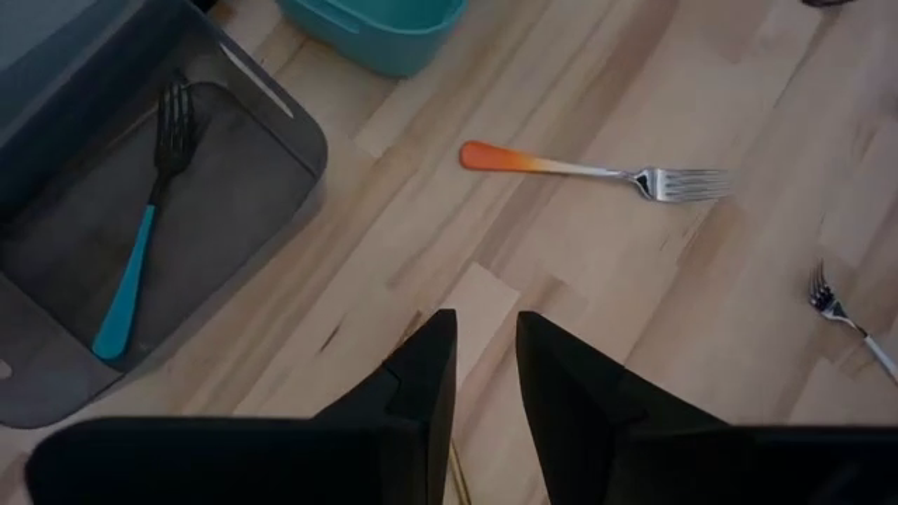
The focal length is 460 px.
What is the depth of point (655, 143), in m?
0.358
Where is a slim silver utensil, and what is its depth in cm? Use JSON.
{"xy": [824, 302], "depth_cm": 36.6}
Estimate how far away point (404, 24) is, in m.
0.331
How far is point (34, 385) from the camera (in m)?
0.264
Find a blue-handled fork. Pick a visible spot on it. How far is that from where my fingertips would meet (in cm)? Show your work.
Where the fingertips would meet: at (494, 336), depth ~ 11.0 cm
Blue-handled fork: at (176, 124), depth ~ 29.6 cm
Ahead = object depth - fingertip depth = 29.6 - 11.0 = 18.6 cm
Right of the fingertips ~ -19.2 cm
Down from the fingertips ~ -10.6 cm
Total distance = sqrt(ahead**2 + right**2 + down**2) = sqrt(18.6**2 + (-19.2)**2 + (-10.6)**2) = 28.8 cm
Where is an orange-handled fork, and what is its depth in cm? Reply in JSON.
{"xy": [675, 187], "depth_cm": 35.6}
